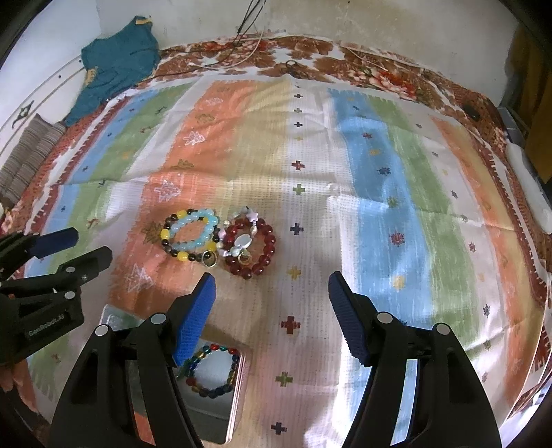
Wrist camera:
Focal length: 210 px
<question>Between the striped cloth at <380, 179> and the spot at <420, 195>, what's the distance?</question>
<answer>about 8.7 centimetres</answer>
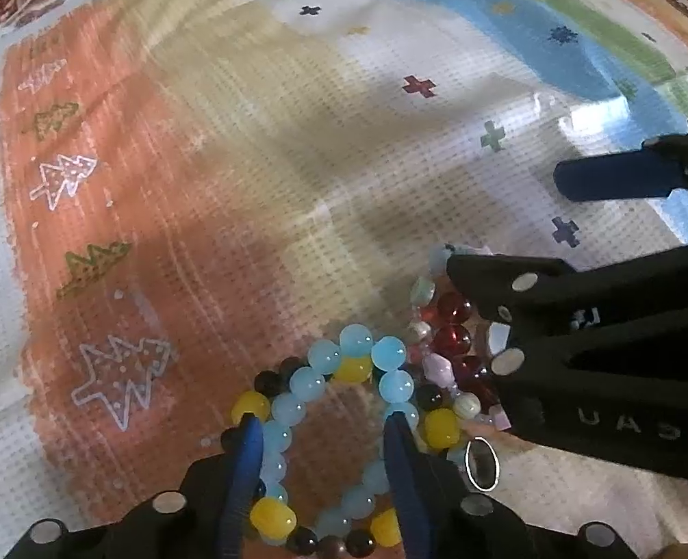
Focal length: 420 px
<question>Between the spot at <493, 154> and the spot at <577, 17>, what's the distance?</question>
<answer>about 25.6 centimetres</answer>
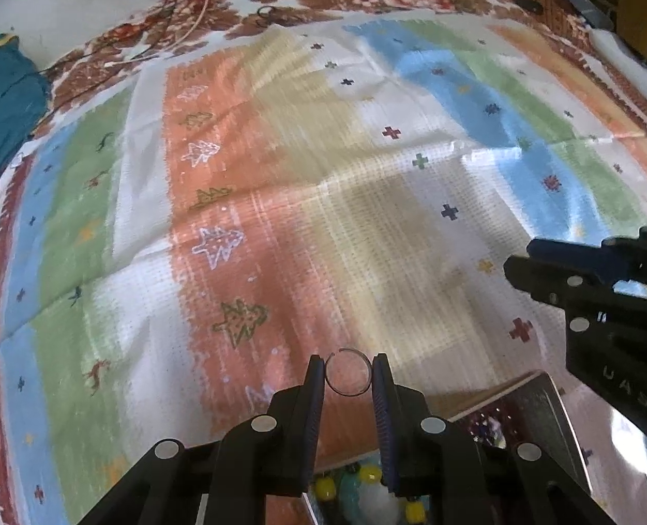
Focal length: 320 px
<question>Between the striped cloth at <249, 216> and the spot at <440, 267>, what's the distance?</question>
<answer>about 16.2 centimetres</answer>
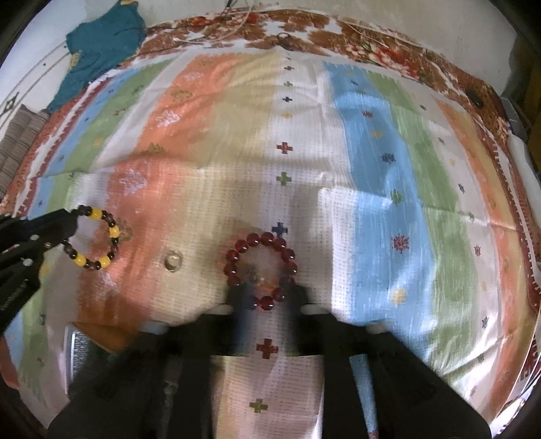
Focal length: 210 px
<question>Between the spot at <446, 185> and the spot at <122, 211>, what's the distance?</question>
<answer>about 48.2 centimetres</answer>
